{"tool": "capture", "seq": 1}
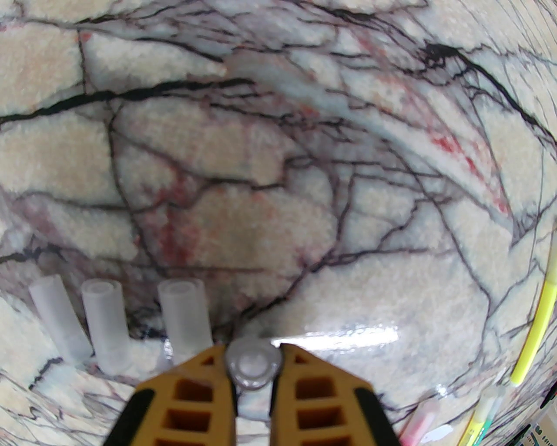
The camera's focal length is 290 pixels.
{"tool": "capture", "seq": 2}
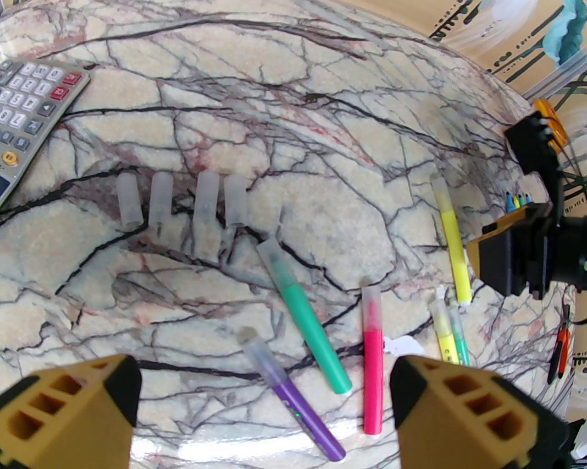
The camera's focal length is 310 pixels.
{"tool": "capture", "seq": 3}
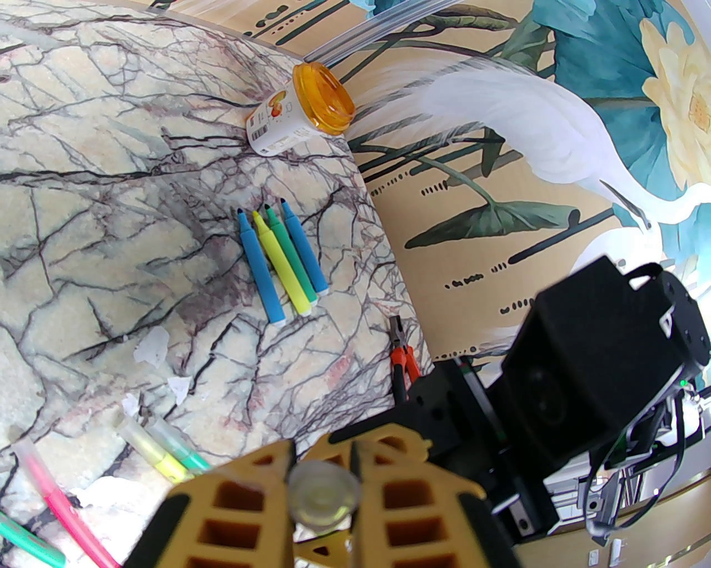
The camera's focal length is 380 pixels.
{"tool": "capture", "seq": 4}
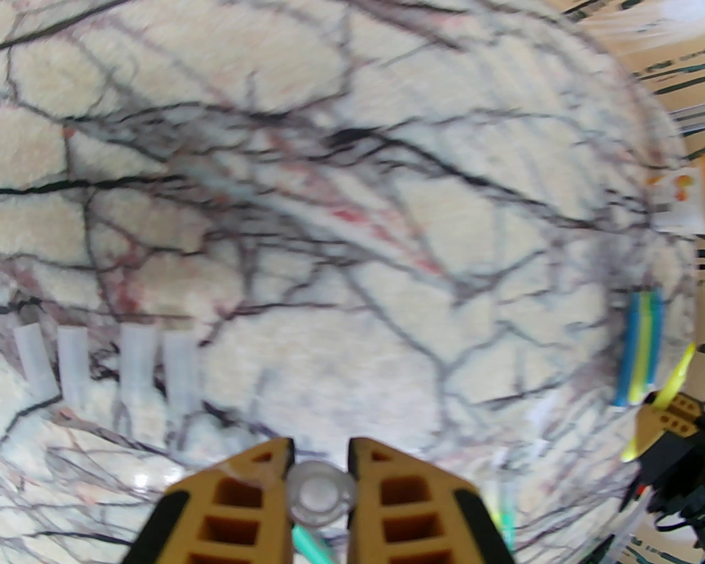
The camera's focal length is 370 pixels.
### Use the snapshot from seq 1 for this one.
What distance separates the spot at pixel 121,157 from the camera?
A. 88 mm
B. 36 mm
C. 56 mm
A

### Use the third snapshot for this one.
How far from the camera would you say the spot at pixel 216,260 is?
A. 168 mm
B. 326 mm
B

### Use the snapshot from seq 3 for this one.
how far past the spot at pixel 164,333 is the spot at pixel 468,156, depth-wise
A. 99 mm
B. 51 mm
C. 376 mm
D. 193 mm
C

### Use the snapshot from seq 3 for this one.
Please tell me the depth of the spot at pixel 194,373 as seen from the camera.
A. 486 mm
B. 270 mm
B

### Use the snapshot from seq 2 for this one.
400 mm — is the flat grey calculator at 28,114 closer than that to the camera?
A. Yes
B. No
A

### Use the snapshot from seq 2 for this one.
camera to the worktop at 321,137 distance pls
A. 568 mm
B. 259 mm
B

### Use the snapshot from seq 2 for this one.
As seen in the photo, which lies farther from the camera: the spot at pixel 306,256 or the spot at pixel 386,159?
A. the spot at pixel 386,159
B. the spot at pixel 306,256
A

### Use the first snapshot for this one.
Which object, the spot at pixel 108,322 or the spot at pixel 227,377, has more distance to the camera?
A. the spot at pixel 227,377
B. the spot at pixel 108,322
B

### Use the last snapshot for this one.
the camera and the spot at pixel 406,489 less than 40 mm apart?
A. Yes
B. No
B

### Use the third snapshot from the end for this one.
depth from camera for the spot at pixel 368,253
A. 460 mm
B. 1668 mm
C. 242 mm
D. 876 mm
C

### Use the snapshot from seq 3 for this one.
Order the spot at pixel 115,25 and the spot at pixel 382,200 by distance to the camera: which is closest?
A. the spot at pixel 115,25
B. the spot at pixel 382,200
A

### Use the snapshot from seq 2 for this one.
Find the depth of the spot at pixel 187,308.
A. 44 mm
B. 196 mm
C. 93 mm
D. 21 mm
B

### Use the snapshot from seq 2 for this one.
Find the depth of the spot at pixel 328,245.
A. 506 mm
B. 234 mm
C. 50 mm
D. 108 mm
B

